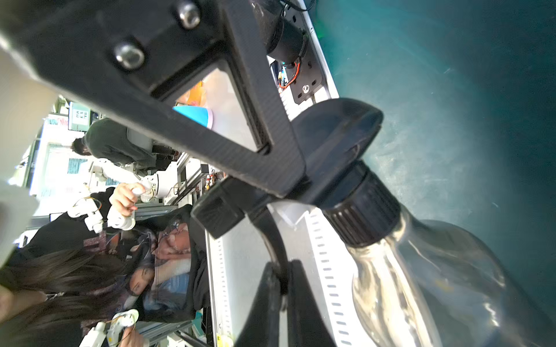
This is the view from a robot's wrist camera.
Estimate how far pixel (463, 126) lies from pixel (335, 308) in the physical scene. Report lengths in inches. No need to be exact. Leave out the unit. -> 11
Distance of pixel (463, 126) from the lens (inches)? No need to be exact. Leave out the unit. -> 8
depth from camera for pixel (334, 310)
Report lengths in inches. No need to be exact. Leave out the unit. -> 11
Checking: how far is pixel (329, 41) from my camera right now (inches)? No need to be exact. Leave out the unit. -> 13
I'm trying to figure out if pixel (435, 64) or pixel (173, 173) is closer to the camera. Which? -> pixel (435, 64)
Depth reading at pixel (406, 68) (inches)? No need to be exact. Leave out the unit. -> 10
